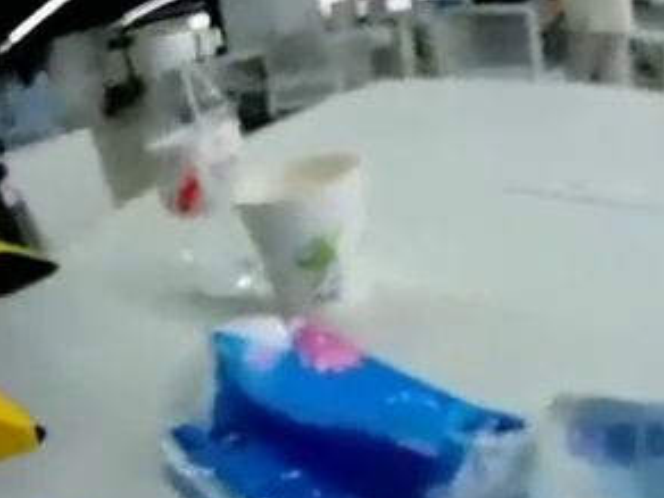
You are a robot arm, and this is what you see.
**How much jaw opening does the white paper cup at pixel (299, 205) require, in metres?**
0.059 m.

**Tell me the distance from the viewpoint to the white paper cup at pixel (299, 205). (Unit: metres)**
0.232 m.

